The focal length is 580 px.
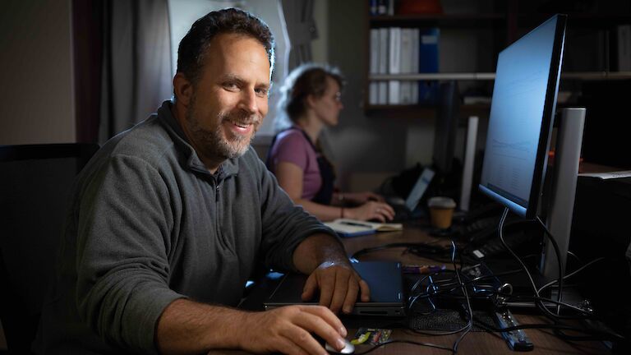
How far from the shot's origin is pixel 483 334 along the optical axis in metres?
0.90

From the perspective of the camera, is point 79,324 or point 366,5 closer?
point 79,324

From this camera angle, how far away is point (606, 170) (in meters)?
1.44

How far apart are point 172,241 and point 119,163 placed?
21 centimetres

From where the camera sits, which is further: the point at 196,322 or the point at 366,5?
the point at 366,5

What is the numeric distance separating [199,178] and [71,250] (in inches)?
11.7

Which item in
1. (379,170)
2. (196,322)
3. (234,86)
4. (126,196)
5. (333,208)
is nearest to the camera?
(196,322)

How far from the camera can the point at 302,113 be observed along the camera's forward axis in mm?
2809

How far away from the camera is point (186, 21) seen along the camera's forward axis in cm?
332

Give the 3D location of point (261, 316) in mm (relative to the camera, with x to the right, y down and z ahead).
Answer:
(-79, 205, 849)

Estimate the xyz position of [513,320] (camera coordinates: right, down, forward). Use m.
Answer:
(0.33, 0.24, 0.95)

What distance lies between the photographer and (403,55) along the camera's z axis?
304cm

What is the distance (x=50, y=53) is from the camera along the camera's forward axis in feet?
8.82

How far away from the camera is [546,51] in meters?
0.98

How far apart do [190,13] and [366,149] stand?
129 cm

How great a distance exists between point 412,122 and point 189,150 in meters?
2.29

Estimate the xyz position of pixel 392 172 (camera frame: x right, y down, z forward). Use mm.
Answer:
(452, -27, 3389)

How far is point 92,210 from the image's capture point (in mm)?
1025

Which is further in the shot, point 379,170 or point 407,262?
point 379,170

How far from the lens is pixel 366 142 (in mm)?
3385

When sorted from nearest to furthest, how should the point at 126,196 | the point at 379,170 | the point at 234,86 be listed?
the point at 126,196
the point at 234,86
the point at 379,170

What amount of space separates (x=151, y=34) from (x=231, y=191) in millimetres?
2011

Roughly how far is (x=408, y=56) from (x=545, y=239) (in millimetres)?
2077
